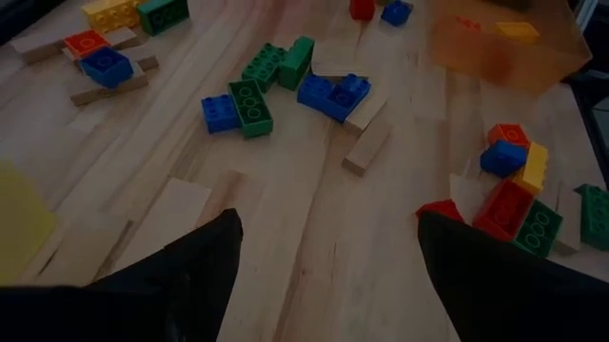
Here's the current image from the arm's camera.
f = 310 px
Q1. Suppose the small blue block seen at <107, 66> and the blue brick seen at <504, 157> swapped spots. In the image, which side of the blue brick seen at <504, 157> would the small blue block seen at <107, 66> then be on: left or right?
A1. right

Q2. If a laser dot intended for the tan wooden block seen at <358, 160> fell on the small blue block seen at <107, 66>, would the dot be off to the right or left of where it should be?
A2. left

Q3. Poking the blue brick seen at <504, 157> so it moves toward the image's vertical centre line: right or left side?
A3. right

